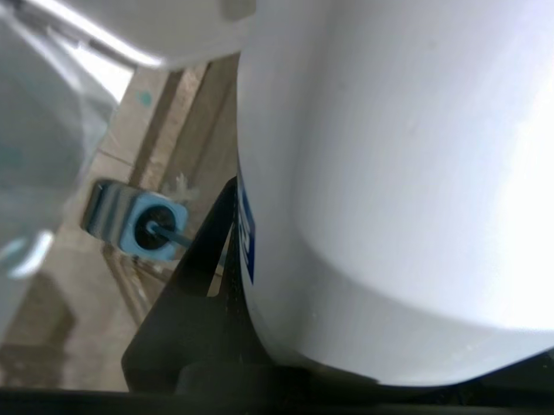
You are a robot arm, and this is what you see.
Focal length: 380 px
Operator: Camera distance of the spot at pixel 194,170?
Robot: 90.0 cm
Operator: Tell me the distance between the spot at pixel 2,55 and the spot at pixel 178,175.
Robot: 60.0 cm
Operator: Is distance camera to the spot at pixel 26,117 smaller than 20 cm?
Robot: no
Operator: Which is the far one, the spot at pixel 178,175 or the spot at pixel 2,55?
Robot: the spot at pixel 178,175
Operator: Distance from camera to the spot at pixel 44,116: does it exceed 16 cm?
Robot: yes
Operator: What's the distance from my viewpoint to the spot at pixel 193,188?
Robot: 90.2 cm
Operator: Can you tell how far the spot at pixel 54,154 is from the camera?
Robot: 31.8 cm
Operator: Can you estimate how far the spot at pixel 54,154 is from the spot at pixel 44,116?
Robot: 3.3 cm
